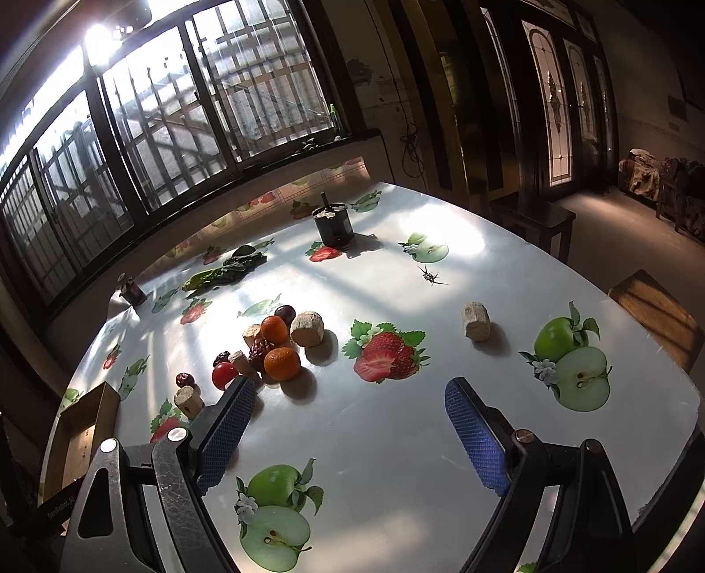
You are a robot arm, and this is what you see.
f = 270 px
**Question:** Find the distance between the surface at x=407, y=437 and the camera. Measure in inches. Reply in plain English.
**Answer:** From the viewpoint of this photo, the surface at x=407, y=437 is 7 in away.

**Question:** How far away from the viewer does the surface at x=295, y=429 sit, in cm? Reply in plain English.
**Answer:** The surface at x=295, y=429 lies at roughly 21 cm from the camera.

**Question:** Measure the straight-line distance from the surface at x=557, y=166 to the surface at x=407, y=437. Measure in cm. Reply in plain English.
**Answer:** The real-world distance between the surface at x=557, y=166 and the surface at x=407, y=437 is approximately 286 cm.

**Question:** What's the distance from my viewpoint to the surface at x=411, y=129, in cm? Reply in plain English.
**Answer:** The camera sees the surface at x=411, y=129 at a depth of 124 cm.

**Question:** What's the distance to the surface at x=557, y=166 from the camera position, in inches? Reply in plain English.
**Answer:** The z-distance from the camera to the surface at x=557, y=166 is 68 in.

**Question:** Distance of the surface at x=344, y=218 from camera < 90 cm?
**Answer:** Yes

